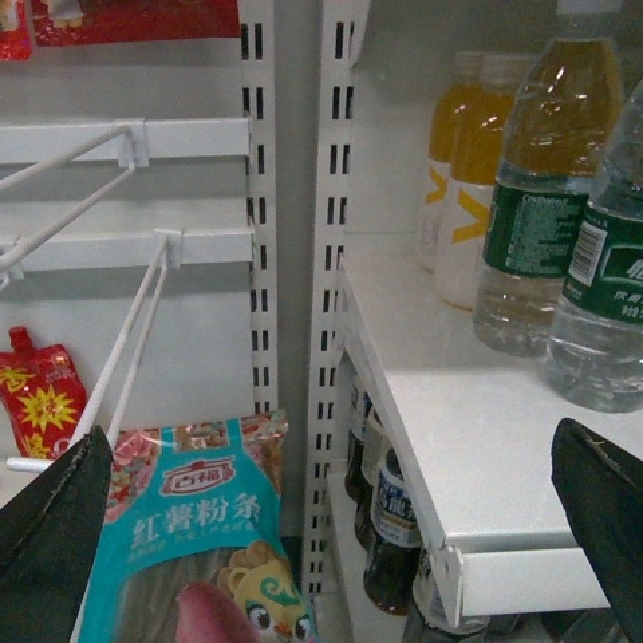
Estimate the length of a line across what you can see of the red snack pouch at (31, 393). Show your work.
Actual span: about 8.1 cm
Edge pixels: (4, 405), (76, 375)
Span in pixels = sqrt((76 - 4)^2 + (405 - 375)^2) = 78 px
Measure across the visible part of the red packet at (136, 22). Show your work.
Actual span: about 14.8 cm
Edge pixels: (34, 22), (239, 22)
Span in pixels = 239 - 34 = 205 px
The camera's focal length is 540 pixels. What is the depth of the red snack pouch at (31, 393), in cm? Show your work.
Depth = focal length * actual span / span in pixels = 540 * 8.1 / 78 = 56.1 cm
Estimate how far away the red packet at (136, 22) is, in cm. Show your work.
Depth = focal length * actual span / span in pixels = 540 * 14.8 / 205 = 39.0 cm
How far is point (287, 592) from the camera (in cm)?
43.5
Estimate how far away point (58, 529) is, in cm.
7.9
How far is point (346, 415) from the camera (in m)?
0.639
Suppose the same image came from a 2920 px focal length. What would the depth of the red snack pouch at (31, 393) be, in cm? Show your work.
Depth = focal length * actual span / span in pixels = 2920 * 8.1 / 78 = 303.2 cm
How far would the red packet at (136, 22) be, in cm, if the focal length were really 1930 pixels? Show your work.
Depth = focal length * actual span / span in pixels = 1930 * 14.8 / 205 = 139.3 cm
